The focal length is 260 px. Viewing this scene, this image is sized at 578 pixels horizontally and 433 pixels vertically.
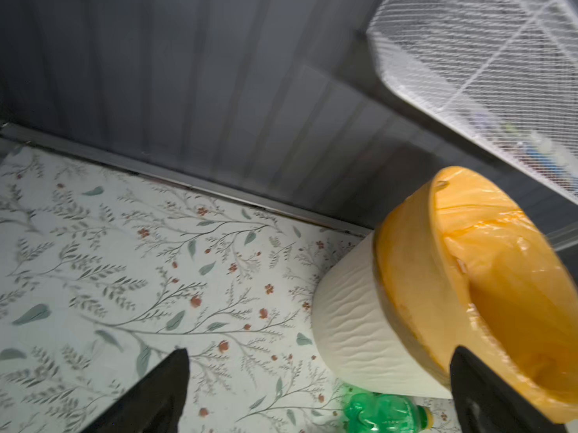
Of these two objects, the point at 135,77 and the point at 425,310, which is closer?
the point at 425,310

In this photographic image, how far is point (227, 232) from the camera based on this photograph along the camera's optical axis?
0.486m

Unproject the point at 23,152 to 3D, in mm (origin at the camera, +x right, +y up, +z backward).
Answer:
(-375, 86, -421)

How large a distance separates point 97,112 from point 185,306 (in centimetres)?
30.4

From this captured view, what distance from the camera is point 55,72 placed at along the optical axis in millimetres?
383

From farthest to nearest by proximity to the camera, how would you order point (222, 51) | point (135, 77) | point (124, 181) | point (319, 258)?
point (319, 258) → point (124, 181) → point (135, 77) → point (222, 51)

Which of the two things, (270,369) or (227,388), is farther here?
(270,369)

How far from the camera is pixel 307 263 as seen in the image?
52.2 cm

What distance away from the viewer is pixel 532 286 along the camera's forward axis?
1.118 ft

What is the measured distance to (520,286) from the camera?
35.4cm

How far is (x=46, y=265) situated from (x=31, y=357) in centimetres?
10.0

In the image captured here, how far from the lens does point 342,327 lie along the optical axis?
1.240 ft

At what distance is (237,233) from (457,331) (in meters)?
0.371

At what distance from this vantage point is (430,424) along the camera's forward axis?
0.419m

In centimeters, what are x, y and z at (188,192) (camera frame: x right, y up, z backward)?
(-17.6, 4.1, -49.4)

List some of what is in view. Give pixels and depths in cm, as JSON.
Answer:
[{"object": "bin", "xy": [349, 335], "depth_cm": 36.5}]

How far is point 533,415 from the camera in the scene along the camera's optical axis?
2.30 inches

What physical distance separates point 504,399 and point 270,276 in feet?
1.407
